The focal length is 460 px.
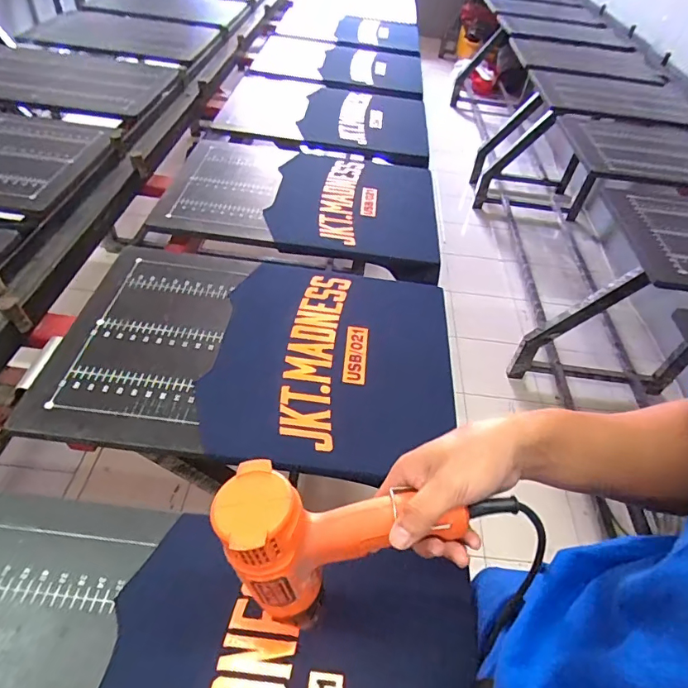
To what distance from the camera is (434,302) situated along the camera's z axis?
861 millimetres

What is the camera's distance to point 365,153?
1285 mm

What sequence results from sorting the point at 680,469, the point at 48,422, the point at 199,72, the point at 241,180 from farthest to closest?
the point at 199,72 > the point at 241,180 > the point at 48,422 > the point at 680,469

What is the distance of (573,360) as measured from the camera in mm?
2096

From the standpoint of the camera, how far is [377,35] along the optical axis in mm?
1978

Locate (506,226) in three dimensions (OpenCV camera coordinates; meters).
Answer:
(0.959, -0.691, 2.743)

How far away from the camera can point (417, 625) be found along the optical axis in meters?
0.492

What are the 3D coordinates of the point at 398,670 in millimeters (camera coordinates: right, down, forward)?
(55, 329, 469)

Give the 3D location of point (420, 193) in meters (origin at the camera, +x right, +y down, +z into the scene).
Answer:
(0.189, -0.371, 1.150)

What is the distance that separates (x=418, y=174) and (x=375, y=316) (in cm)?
55.6

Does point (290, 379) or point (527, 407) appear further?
point (527, 407)

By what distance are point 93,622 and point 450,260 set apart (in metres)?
2.306

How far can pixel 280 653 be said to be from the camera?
46.4cm

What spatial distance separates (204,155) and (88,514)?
0.887 meters

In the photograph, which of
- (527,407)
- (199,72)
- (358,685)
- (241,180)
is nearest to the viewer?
(358,685)

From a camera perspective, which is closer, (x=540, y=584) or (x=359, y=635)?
(x=540, y=584)

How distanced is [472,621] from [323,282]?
0.584 meters

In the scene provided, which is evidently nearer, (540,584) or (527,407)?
(540,584)

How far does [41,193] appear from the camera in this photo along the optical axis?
39.47 inches

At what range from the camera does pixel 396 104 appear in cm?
151.1

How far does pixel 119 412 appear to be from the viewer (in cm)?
63.5

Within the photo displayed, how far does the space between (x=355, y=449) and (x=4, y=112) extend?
4.339 feet

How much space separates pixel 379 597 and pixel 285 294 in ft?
1.691
